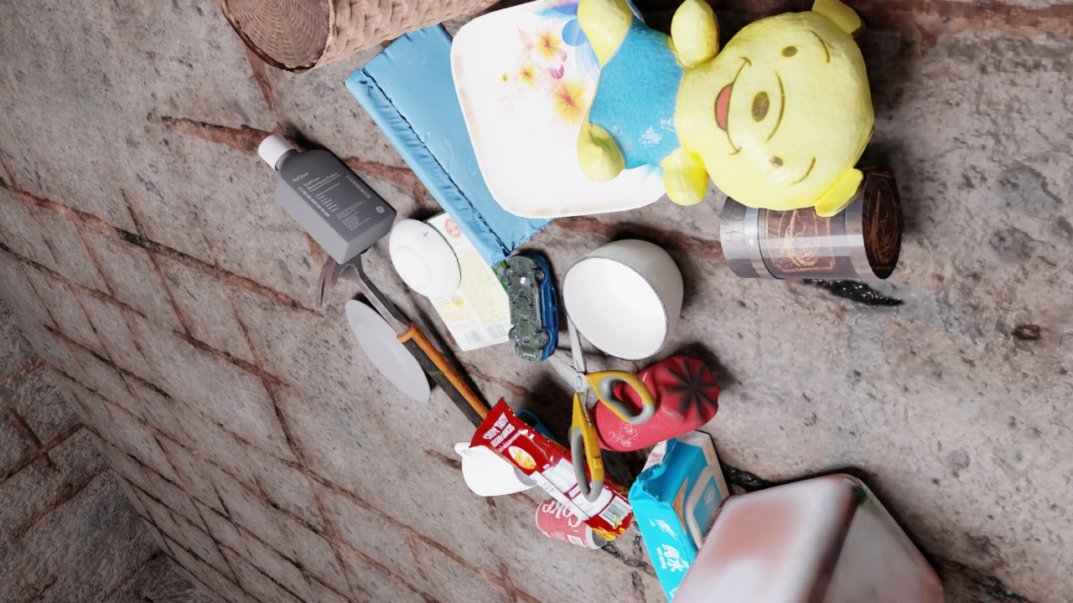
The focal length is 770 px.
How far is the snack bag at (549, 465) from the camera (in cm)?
90.9
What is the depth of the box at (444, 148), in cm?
77.3
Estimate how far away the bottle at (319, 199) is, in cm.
92.5
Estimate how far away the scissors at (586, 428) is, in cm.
80.0
